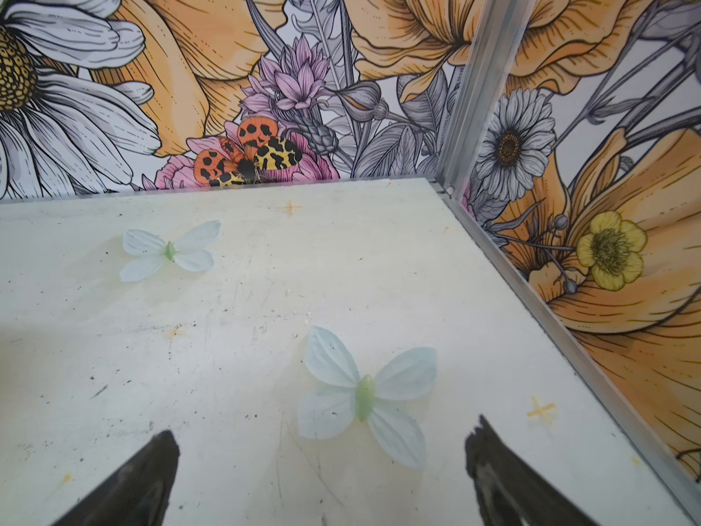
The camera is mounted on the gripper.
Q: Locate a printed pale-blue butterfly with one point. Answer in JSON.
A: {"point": [366, 396]}
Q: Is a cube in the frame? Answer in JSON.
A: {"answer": false}
